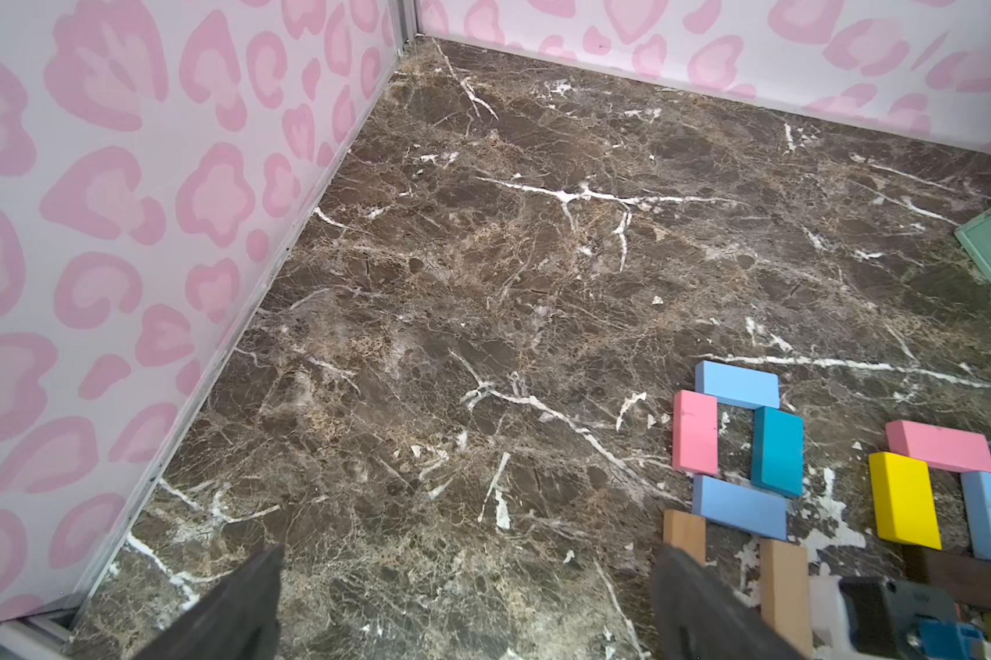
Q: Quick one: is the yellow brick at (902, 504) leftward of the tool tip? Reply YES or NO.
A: NO
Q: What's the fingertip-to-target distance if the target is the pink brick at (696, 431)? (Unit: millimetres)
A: 287 mm
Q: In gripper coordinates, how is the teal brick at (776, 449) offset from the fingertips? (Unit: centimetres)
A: 25 cm to the right / 12 cm down / 18 cm forward
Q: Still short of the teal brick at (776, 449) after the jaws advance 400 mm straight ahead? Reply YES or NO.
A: NO
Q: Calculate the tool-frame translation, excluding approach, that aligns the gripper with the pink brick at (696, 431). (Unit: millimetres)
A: 185 mm to the right / 110 mm down
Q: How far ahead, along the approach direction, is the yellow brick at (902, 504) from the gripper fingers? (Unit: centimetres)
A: 15 cm
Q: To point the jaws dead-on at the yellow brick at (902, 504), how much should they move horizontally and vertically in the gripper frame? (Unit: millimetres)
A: 327 mm to the right / 141 mm down
